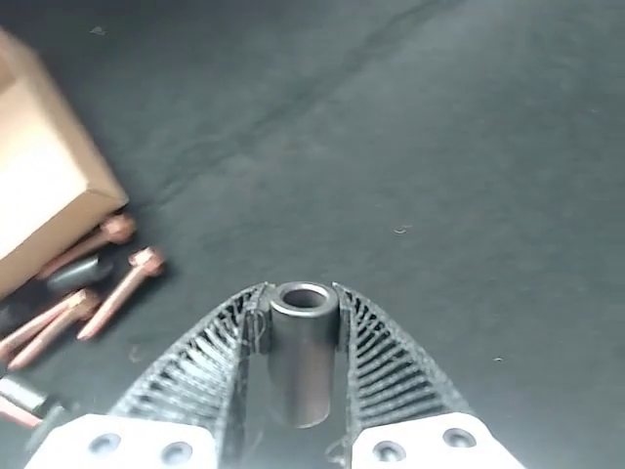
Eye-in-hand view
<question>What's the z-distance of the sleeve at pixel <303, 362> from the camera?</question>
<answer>12.2 centimetres</answer>
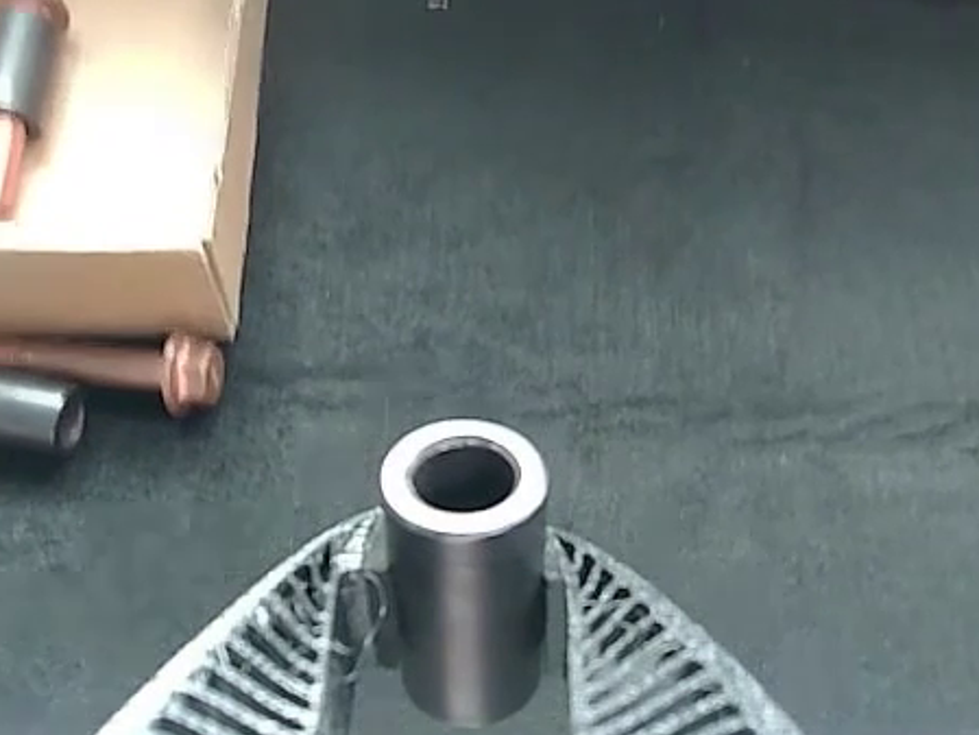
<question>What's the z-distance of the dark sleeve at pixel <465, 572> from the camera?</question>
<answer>11.1 centimetres</answer>
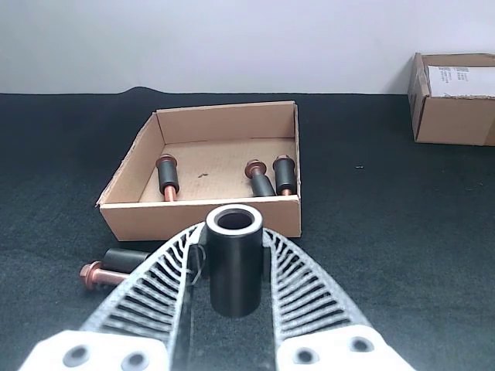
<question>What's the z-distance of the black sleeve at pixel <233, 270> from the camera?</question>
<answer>11.7 centimetres</answer>
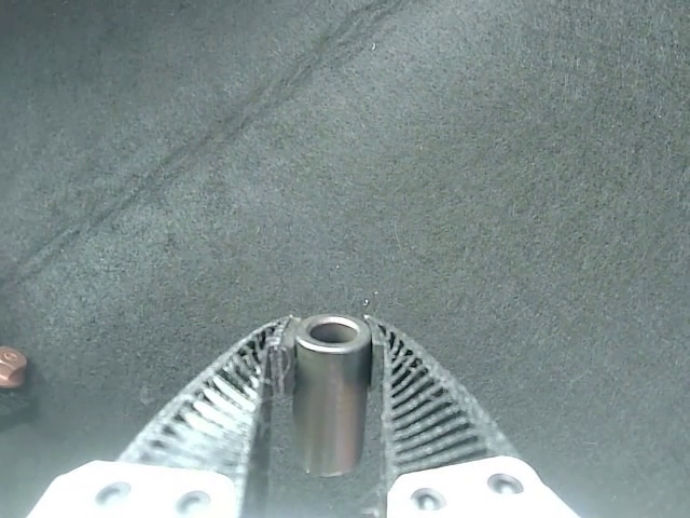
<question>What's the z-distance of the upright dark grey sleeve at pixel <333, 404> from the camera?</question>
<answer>12.1 centimetres</answer>
